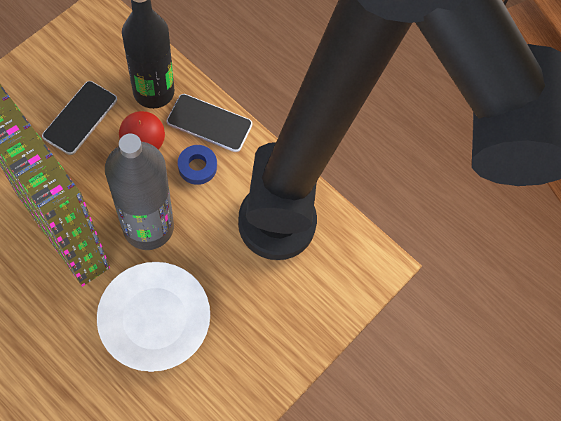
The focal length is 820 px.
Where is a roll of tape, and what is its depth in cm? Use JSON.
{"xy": [195, 154], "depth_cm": 145.1}
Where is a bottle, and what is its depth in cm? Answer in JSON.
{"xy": [140, 192], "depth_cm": 118.0}
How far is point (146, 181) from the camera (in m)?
1.173
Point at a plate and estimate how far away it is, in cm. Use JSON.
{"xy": [153, 316], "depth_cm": 134.9}
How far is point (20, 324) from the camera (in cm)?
133.4
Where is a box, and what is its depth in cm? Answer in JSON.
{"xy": [48, 194], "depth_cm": 108.4}
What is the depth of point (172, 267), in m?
1.365
